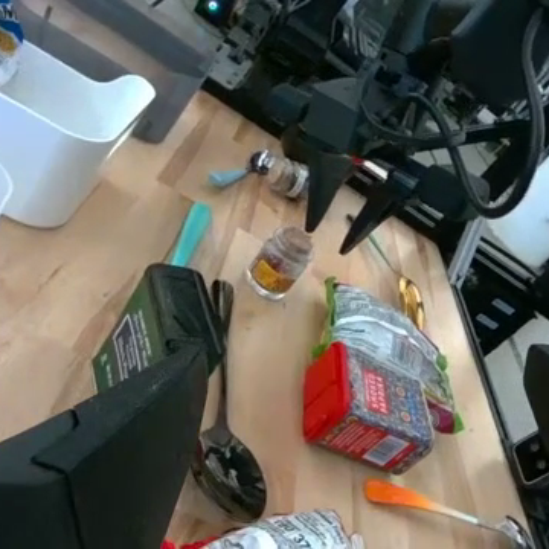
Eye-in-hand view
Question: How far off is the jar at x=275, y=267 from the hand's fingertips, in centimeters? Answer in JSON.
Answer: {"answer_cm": 31.1}

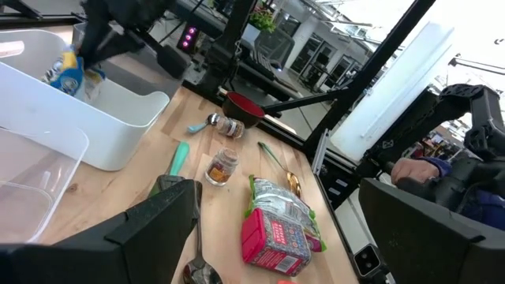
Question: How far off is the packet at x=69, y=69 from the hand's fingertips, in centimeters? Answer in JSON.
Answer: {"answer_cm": 31.9}

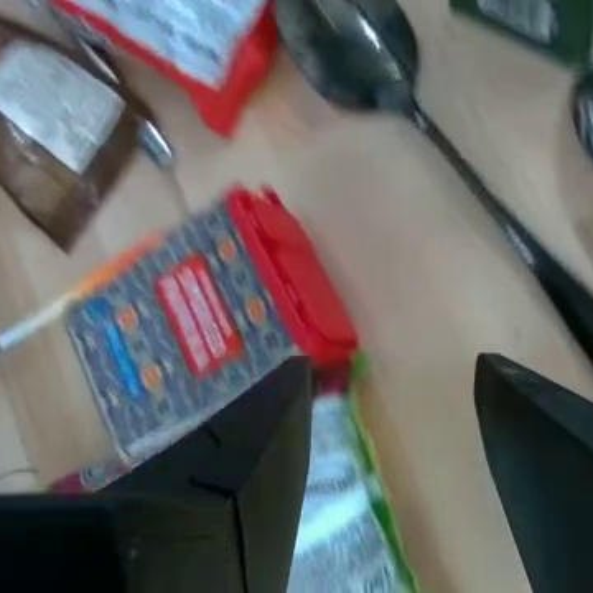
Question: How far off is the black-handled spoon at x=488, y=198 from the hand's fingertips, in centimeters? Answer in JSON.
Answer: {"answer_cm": 10.7}

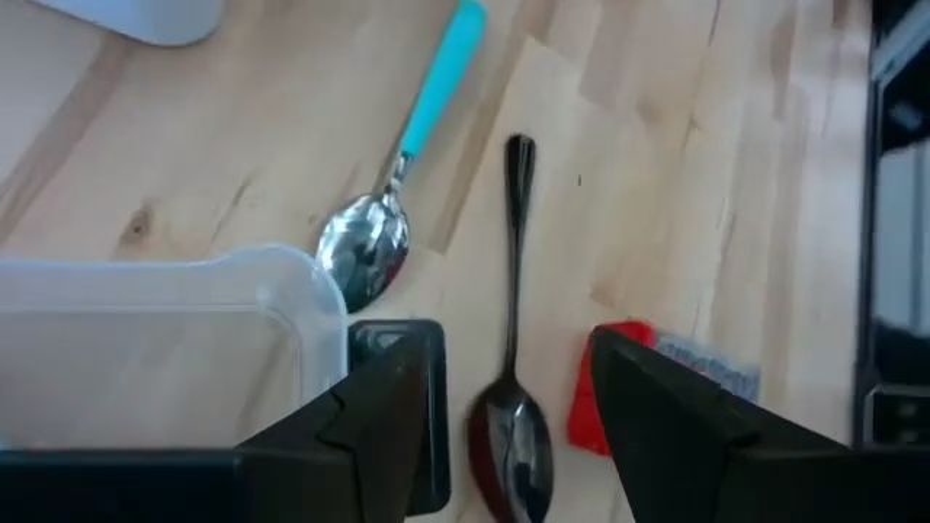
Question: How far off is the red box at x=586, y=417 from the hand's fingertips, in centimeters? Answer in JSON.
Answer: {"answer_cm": 14.4}

